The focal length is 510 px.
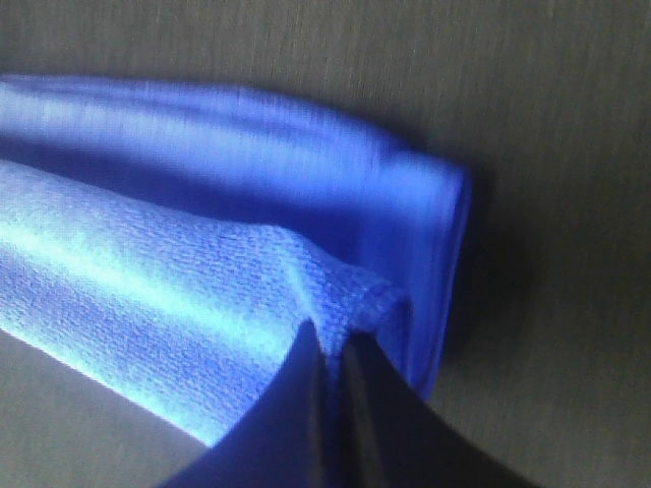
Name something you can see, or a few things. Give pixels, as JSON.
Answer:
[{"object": "cloth", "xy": [332, 296]}]

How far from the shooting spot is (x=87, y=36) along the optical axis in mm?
222

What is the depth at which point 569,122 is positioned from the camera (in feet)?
0.47

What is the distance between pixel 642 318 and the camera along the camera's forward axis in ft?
0.46

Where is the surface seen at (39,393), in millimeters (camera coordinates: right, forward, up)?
(-148, 266, -87)

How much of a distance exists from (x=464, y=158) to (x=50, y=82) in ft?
0.61

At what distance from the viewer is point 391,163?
0.17 m

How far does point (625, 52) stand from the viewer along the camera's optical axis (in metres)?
0.14

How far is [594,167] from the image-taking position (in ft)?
0.47

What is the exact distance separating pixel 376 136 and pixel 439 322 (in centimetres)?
6.3

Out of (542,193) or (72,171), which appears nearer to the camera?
(542,193)

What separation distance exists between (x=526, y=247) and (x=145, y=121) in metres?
0.15

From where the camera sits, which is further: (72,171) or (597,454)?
(72,171)

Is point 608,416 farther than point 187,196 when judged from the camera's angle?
No

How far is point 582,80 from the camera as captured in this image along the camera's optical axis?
0.463 feet

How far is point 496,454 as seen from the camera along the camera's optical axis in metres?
0.16

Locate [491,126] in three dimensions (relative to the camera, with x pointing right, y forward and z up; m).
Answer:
(0.050, 0.153, 0.030)

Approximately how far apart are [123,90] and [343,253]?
0.12 m
